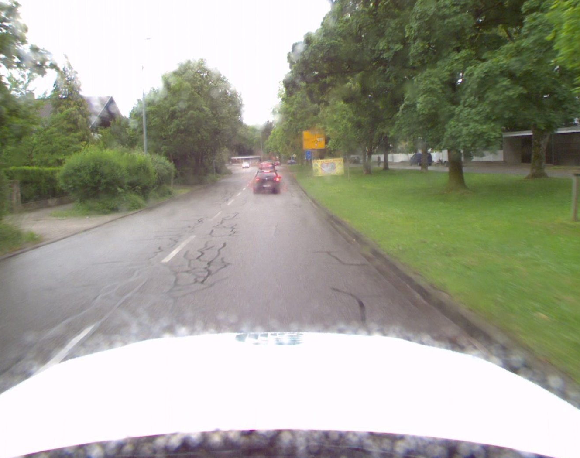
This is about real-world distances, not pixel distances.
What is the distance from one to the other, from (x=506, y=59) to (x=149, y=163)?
52.2 feet

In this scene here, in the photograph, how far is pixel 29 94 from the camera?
10119 mm

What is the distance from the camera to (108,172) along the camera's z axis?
1760 centimetres

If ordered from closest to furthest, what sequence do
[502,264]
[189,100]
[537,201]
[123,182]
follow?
[502,264] < [537,201] < [123,182] < [189,100]

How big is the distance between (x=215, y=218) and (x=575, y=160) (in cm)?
3740

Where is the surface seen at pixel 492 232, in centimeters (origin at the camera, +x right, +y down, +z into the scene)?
(394, 3, 866)

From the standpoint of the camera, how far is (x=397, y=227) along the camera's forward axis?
9.66 m

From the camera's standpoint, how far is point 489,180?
2325cm

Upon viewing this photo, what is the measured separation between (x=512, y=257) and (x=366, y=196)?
12.2m

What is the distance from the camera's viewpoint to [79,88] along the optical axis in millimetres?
34880

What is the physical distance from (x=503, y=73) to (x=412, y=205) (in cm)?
507

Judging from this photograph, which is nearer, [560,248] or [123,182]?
[560,248]

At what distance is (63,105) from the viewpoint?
34247mm

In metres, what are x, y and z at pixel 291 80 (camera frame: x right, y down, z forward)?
(0.02, -6.77, 18.87)

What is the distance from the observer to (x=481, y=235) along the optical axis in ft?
27.1

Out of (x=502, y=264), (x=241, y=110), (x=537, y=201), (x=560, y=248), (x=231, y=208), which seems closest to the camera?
(x=502, y=264)

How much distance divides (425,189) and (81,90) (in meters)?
30.9

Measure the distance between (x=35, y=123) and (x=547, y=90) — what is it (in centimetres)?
1669

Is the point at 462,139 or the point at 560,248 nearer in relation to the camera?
the point at 560,248

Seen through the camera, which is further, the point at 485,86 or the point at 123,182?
the point at 123,182

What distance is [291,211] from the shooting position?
15615 millimetres

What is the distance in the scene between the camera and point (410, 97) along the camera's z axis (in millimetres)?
14284

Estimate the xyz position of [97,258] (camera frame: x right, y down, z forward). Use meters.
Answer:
(-3.68, 0.53, 7.93)
